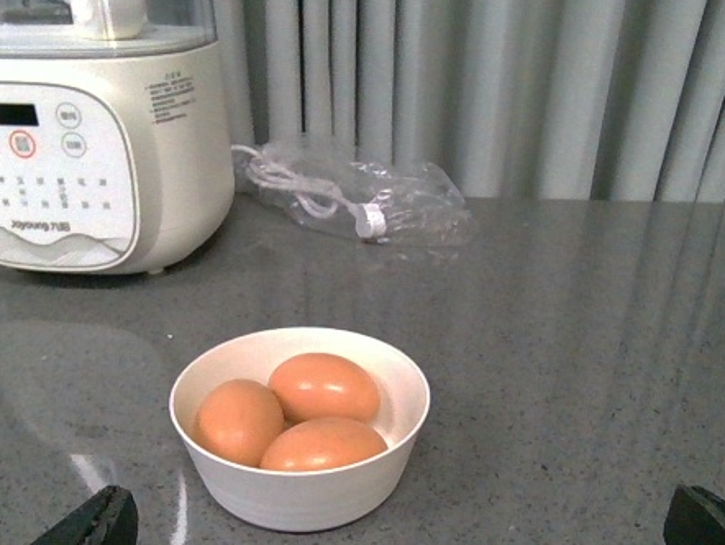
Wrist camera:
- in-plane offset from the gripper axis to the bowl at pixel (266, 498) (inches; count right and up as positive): [-1.4, -4.5]
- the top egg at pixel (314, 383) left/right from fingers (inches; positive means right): -0.8
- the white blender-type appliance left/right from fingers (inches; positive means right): -7.2
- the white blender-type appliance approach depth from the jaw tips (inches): 14.8
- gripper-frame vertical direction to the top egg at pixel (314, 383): down
